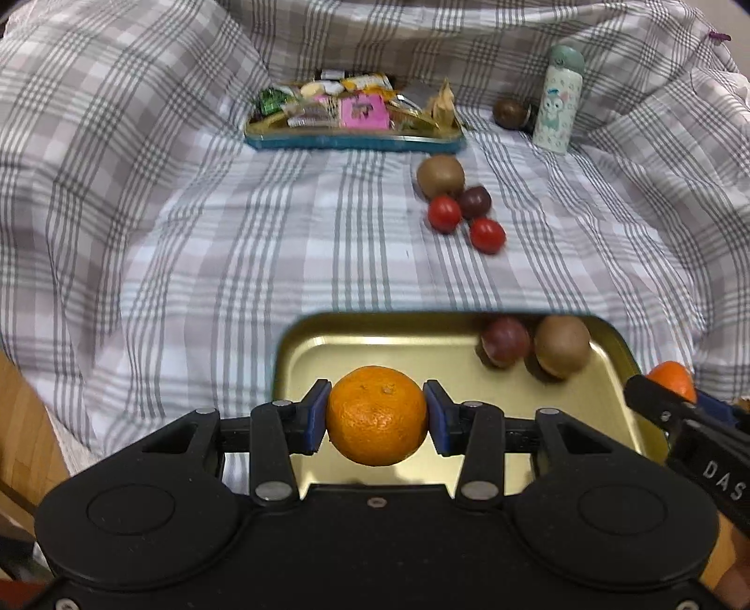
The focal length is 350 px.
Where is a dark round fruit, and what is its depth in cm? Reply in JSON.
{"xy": [506, 341], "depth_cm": 26.7}
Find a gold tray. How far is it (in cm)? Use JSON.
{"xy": [428, 346], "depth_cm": 28.7}
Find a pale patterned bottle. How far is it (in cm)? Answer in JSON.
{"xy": [558, 106], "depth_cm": 44.7}
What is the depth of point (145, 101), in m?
0.295
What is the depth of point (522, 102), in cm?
52.2
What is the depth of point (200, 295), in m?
0.269
